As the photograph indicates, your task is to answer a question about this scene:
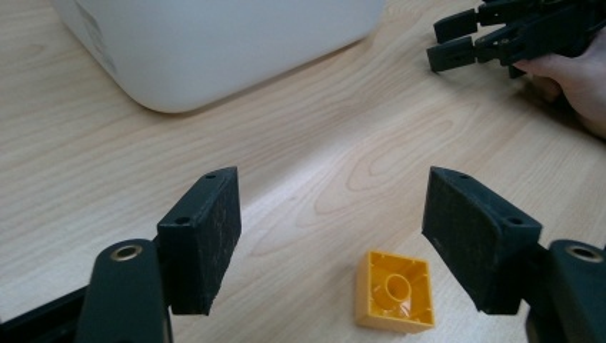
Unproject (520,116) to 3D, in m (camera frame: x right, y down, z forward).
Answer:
(0.205, -0.052, 0.290)

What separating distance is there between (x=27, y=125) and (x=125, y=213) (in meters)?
0.090

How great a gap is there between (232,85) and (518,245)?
0.190 meters

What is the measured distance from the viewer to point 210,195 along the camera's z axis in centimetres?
8.2

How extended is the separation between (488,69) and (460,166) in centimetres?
16.3

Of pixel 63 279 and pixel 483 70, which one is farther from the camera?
pixel 483 70

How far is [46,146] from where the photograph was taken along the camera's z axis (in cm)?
18.1

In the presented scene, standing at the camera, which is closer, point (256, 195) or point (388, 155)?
point (256, 195)

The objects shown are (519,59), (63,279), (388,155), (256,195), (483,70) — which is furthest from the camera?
(483,70)

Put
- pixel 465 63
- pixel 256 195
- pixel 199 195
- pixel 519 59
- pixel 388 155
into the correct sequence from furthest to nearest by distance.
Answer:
pixel 465 63 → pixel 519 59 → pixel 388 155 → pixel 256 195 → pixel 199 195

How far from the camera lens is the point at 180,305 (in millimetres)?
74

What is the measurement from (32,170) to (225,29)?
133 mm

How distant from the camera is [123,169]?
18.2 cm

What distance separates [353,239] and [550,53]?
23.6 cm

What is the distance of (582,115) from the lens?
0.280 meters

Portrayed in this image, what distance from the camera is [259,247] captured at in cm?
16.9

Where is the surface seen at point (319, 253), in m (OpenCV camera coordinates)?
(0.009, 0.046, 0.173)

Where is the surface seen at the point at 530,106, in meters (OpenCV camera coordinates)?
(0.224, -0.065, 0.303)

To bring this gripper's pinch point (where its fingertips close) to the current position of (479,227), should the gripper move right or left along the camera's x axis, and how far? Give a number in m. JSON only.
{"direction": "right", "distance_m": 0.033}

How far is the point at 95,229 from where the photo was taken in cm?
15.9

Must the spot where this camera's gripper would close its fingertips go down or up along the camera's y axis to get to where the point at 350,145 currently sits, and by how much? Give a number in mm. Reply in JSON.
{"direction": "up", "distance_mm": 27}

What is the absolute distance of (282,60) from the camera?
0.233 m

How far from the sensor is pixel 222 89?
209 mm

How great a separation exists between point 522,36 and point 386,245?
202mm

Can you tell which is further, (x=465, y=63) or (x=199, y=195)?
(x=465, y=63)

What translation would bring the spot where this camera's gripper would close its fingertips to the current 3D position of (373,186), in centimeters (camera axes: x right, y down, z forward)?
(3.8, 0.2, 9.5)

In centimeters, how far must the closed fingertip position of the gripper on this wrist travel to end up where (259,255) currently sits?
7.3
